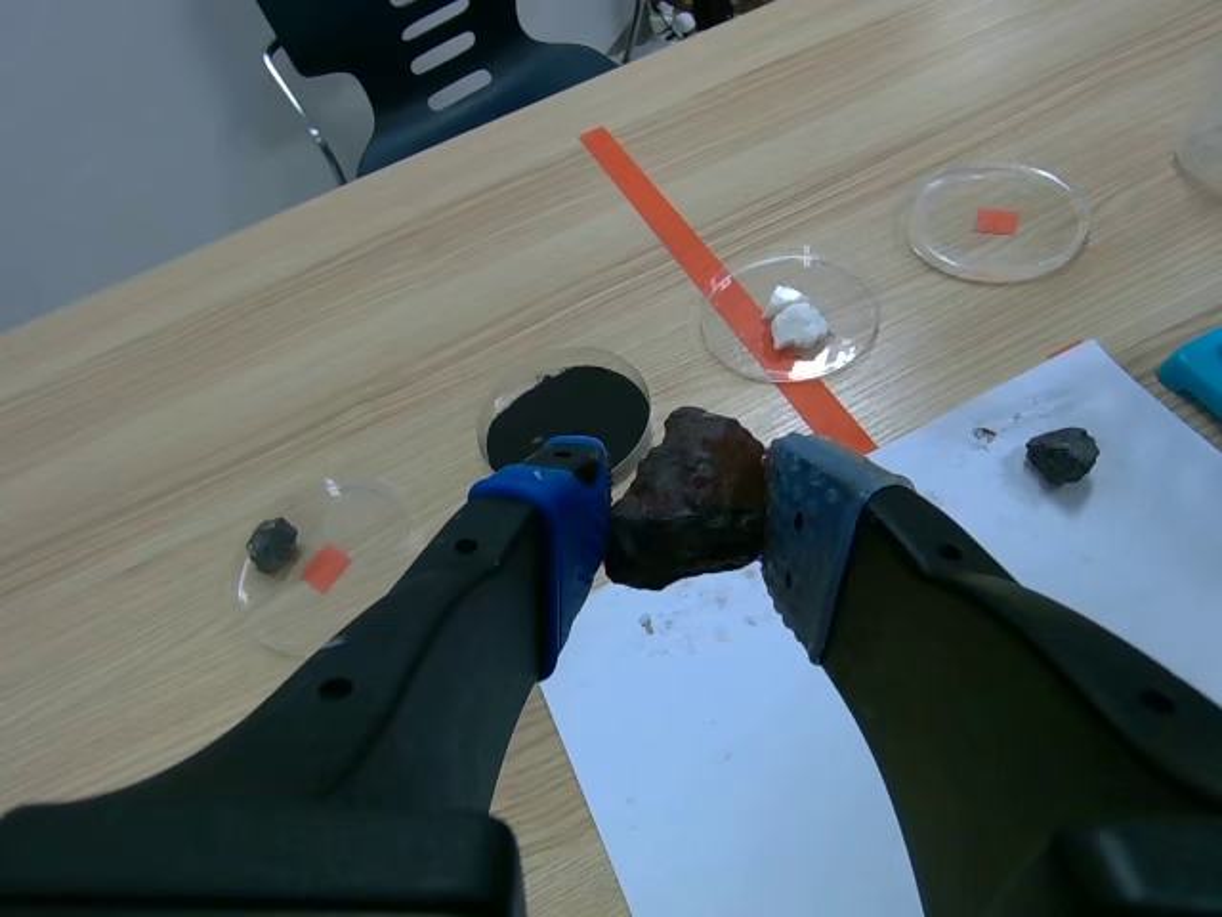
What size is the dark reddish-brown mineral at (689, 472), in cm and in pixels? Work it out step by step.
Physical size ≈ 3.3 cm
Edge pixels: (683, 578), (694, 407)
Size in pixels = √((694 − 683)² + (578 − 407)²) = 171 px
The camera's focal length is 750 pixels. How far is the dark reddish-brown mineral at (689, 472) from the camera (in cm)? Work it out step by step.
Distance from the camera = focal length × physical size ÷ size in pixels = 750 × 3.3 ÷ 171 = 14.5 cm
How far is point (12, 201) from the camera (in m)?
0.908
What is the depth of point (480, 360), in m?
0.423
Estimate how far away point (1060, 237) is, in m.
0.393
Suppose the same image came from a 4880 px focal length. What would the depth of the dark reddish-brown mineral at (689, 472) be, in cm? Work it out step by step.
Distance from the camera = focal length × physical size ÷ size in pixels = 4880 × 3.3 ÷ 171 = 94.2 cm
